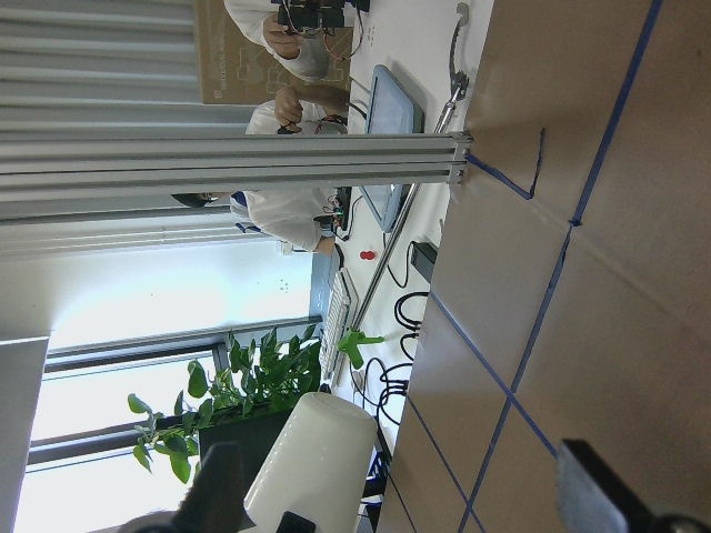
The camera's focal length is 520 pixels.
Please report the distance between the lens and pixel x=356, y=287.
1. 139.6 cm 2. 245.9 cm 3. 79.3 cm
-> 1.
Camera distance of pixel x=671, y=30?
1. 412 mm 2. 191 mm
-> 1.
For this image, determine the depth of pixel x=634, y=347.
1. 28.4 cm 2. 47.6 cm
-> 2.
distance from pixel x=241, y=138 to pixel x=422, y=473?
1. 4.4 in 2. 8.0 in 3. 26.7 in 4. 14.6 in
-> 3.
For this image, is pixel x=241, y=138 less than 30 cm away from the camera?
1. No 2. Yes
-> 1.
